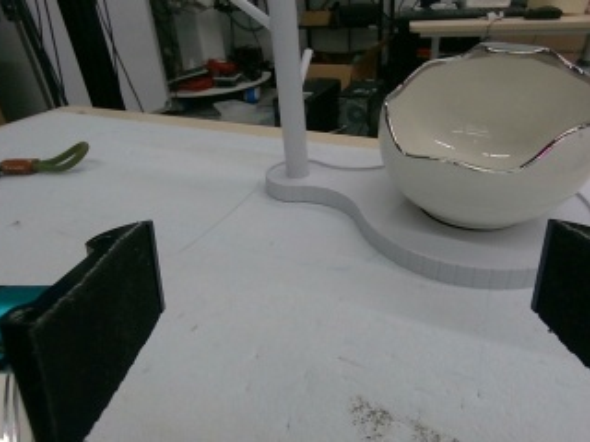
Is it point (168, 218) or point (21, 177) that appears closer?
point (168, 218)

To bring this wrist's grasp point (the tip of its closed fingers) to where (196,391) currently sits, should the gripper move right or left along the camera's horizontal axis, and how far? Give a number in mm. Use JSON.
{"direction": "left", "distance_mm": 59}

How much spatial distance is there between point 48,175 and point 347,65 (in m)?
2.30

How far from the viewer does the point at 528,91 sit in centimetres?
28.3

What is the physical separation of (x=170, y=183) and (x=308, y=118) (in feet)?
4.47

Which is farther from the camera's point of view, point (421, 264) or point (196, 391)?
point (421, 264)

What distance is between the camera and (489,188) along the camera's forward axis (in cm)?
22.1

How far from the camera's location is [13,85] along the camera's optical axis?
2043 millimetres

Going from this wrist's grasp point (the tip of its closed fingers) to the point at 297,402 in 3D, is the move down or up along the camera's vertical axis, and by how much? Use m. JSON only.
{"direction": "down", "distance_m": 0.078}

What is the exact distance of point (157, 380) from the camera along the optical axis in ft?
0.66

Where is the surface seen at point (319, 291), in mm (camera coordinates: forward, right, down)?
(246, 15, 43)

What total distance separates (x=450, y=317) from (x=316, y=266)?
0.09m

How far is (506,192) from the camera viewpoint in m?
0.22

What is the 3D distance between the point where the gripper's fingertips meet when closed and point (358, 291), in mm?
139

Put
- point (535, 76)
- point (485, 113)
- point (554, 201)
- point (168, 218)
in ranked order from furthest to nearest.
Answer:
point (168, 218) > point (485, 113) > point (535, 76) > point (554, 201)

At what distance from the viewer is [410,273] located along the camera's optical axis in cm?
25.4

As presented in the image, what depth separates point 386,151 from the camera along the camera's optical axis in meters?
0.27

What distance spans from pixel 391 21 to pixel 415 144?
2843 millimetres

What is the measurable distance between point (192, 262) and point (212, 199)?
0.09m

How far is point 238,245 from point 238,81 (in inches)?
113.63

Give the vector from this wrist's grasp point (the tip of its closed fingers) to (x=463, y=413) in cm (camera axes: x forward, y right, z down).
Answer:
(6.2, 6.3, 7.9)

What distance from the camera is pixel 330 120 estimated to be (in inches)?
73.39

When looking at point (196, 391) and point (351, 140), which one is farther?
point (351, 140)

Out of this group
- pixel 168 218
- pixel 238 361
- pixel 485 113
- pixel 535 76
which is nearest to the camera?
pixel 238 361

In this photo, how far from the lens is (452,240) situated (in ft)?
0.85

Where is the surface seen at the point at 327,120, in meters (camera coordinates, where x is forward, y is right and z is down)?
(1.839, 0.149, -0.462)

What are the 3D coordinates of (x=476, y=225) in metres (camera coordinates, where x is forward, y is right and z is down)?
(0.253, 0.116, 0.003)
